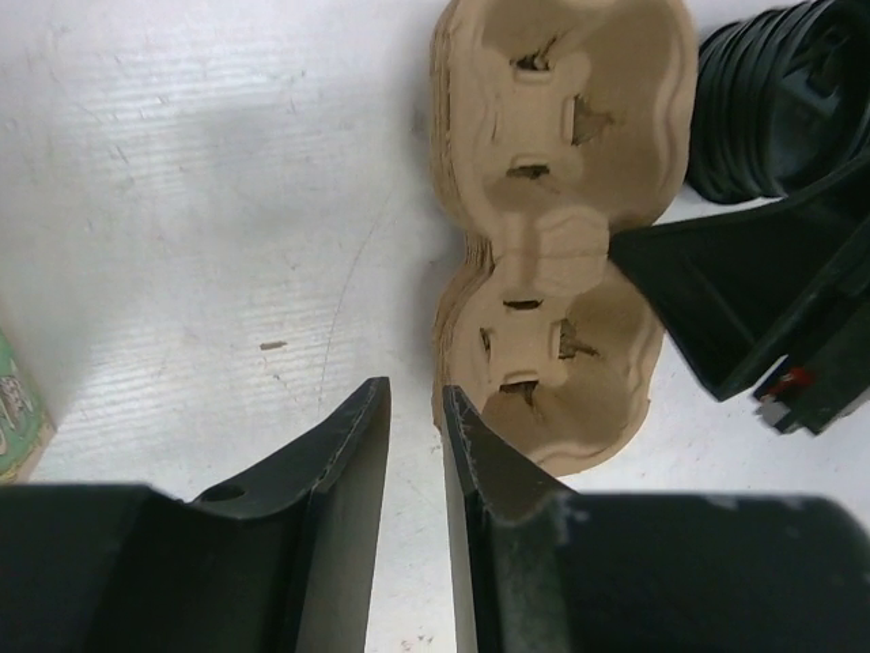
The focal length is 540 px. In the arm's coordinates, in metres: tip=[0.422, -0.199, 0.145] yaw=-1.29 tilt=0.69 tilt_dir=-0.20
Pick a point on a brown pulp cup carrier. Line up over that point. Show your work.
Brown pulp cup carrier: at (563, 98)
Spot straight below the gripper: (334, 297)
Error right in the image ≈ 0.099 m
Error up in the image ≈ 0.091 m
Image right, in the arm's axes = (cos(yaw), sin(yaw)) = (cos(-1.29), sin(-1.29)) = (0.277, -0.961)
Image up, in the arm's axes = (-sin(yaw), cos(yaw)) = (0.961, 0.277)
Move = error right × image right + error up × image up = 0.099 × (0.277, -0.961) + 0.091 × (0.961, 0.277) = (0.115, -0.070) m
Goal = tip + move = (0.422, -0.199) + (0.115, -0.070) = (0.537, -0.269) m
Distance to move = √(0.115² + (-0.070)²) = 0.135 m
Lined up already (within 0.02 m)? 0.135 ≥ 0.02, so no
